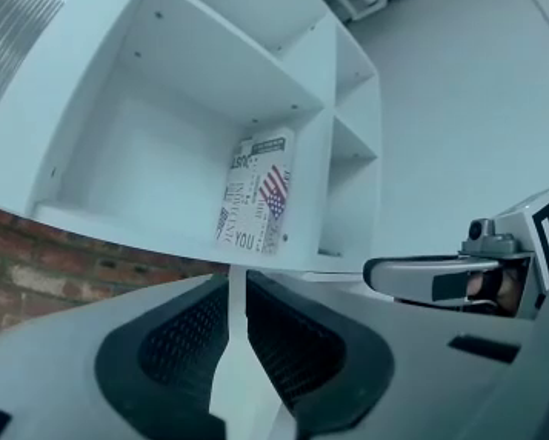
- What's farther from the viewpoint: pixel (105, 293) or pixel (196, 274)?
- pixel (196, 274)
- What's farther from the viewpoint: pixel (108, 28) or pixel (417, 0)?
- pixel (417, 0)
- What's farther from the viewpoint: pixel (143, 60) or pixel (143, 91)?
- pixel (143, 91)
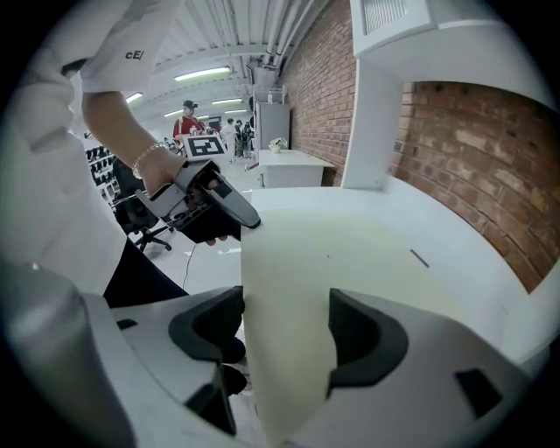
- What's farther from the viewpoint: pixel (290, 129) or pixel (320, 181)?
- pixel (290, 129)
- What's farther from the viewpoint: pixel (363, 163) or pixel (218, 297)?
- pixel (363, 163)
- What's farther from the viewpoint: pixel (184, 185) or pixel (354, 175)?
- pixel (354, 175)
